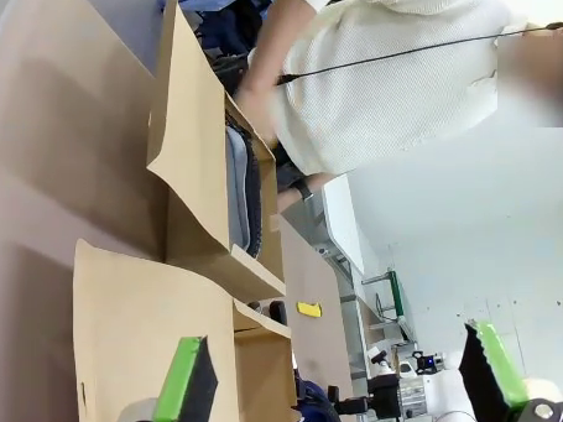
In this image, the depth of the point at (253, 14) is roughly 2.15 m.
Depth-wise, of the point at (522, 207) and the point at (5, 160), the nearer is the point at (5, 160).
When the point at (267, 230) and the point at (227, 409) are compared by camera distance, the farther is the point at (267, 230).
